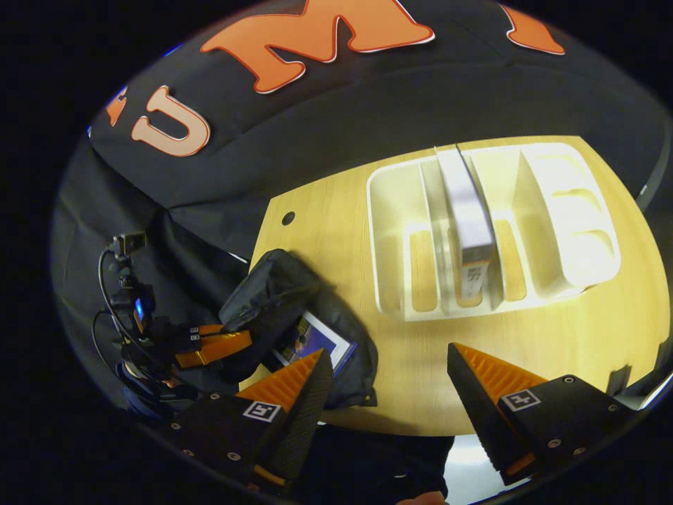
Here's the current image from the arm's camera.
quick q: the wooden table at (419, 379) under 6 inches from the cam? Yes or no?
no

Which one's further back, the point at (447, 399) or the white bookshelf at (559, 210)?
Looks like the point at (447, 399).

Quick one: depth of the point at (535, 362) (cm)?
Close to 20.5 centimeters.

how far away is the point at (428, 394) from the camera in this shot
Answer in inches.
11.3 inches or so.

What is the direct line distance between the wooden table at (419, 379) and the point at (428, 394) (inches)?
It's about 1.5 inches.

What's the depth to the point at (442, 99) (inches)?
Somewhere near 13.2 inches.

